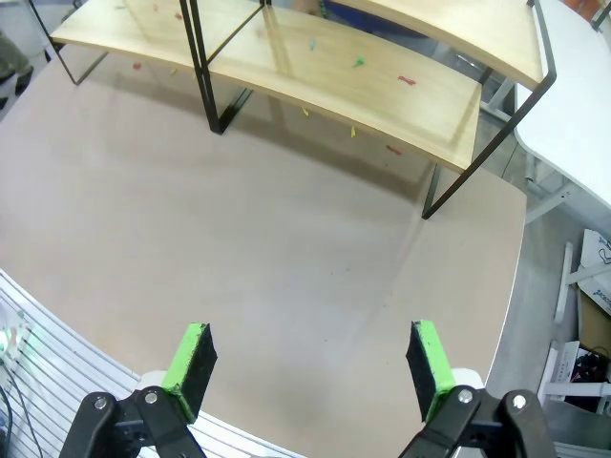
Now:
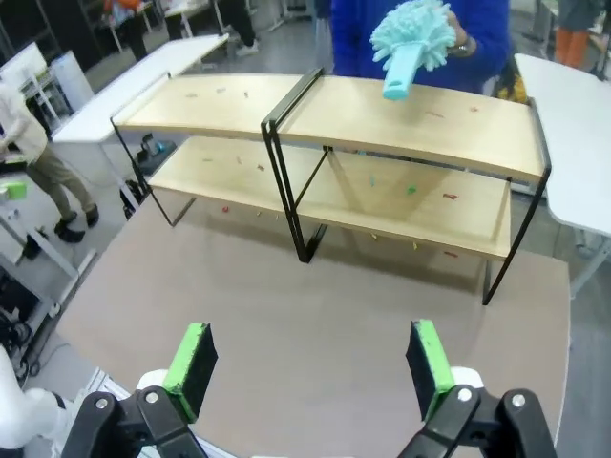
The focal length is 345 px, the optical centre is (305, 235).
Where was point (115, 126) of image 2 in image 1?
out of view
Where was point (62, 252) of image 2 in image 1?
out of view
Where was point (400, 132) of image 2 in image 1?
out of view
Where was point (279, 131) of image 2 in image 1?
out of view
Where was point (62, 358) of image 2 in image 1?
out of view
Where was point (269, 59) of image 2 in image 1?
out of view
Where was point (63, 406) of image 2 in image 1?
out of view
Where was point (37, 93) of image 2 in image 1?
out of view
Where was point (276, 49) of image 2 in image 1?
out of view
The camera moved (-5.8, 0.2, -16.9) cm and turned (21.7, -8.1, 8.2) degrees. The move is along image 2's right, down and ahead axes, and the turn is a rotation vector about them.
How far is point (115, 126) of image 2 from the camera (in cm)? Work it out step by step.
In image 1: out of view, so can't triangulate
Depth ≈ 67.1 cm
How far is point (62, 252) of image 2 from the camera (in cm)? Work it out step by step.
In image 1: out of view, so can't triangulate
Depth ≈ 225.1 cm
